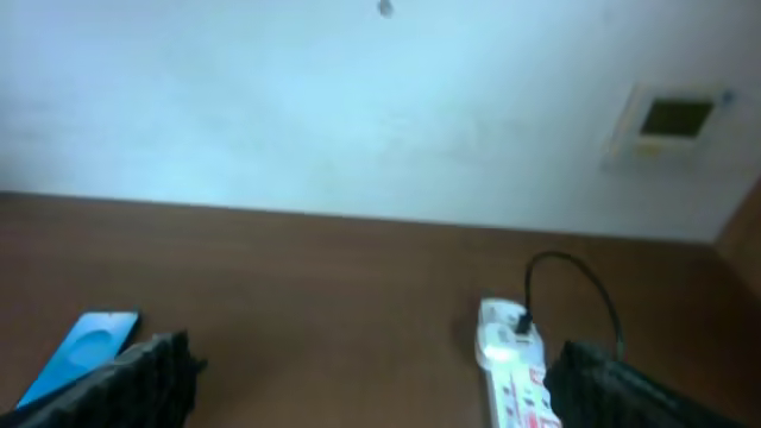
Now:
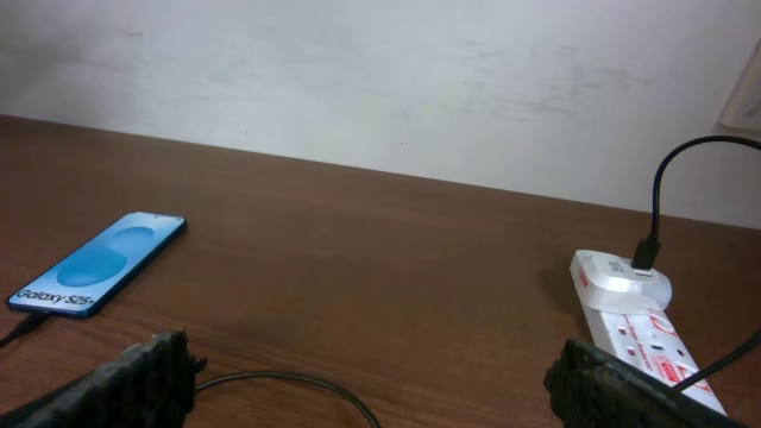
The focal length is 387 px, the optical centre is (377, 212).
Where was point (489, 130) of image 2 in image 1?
[412, 175]
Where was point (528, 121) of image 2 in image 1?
[446, 166]
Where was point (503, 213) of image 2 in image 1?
[428, 253]
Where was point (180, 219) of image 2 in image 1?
[134, 313]
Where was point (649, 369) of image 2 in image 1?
[520, 426]
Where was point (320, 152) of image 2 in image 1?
[259, 201]
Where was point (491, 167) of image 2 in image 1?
[418, 204]
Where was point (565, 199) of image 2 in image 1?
[485, 225]
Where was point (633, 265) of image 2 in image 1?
[515, 332]
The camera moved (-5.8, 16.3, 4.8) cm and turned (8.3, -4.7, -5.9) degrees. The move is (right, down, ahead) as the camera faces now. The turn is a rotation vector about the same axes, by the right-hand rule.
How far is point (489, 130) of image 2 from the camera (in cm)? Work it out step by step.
Same point in image 1: (412, 175)
Lens distortion: small
Without the rotation = (412, 175) rotated by (-8.3, 4.7, 5.9) degrees = (445, 236)
Parallax in y = 236 - 130 = 106 px
Pixels from centre = 236 - 212 = 24 px
Depth = (focal length × move down - pixels from centre × move ahead) / parallax = (387 × 16.3 - 24 × 4.8) / 106 = (6308.1 - 115.2) / 106 = 6192.9 / 106 = 58.4 cm
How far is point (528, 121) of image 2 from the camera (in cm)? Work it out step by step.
Same point in image 1: (446, 166)
Lens distortion: small
Without the rotation = (446, 166) rotated by (-8.3, 4.7, 5.9) degrees = (480, 231)
Parallax in y = 231 - 121 = 110 px
Pixels from centre = 231 - 212 = 19 px
Depth = (focal length × move down - pixels from centre × move ahead) / parallax = (387 × 16.3 - 19 × 4.8) / 110 = (6308.1 - 91.2) / 110 = 6216.9 / 110 = 56.5 cm
